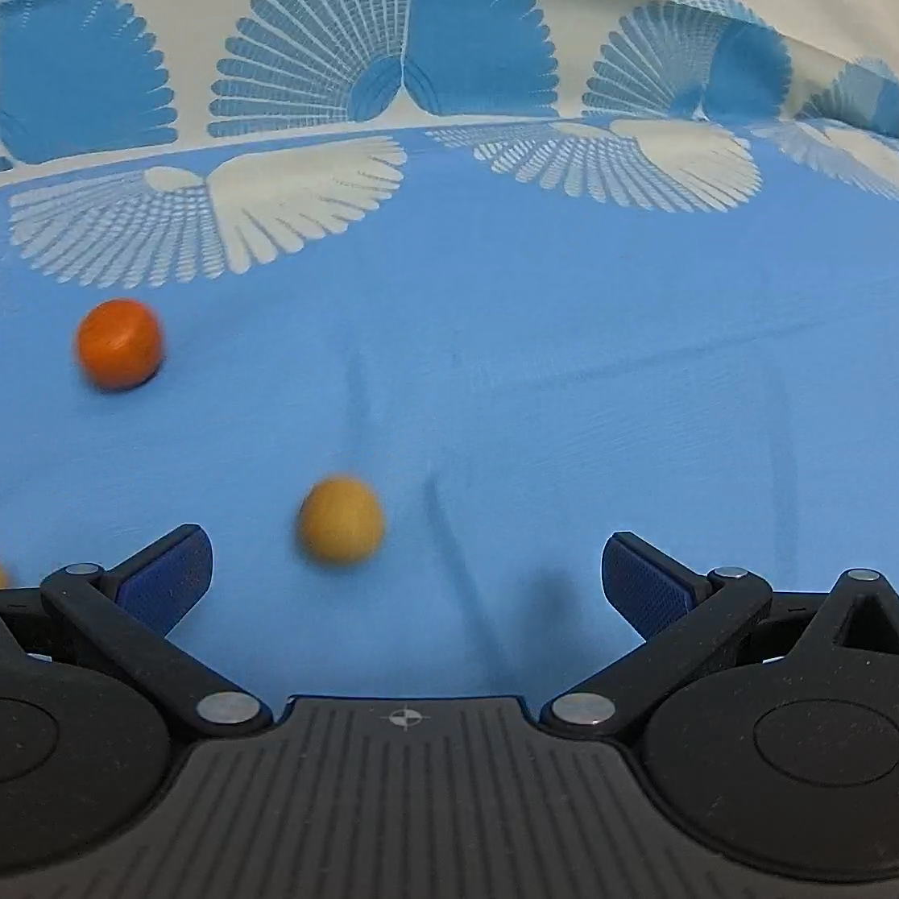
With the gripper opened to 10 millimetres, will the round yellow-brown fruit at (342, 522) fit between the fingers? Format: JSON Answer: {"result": false}
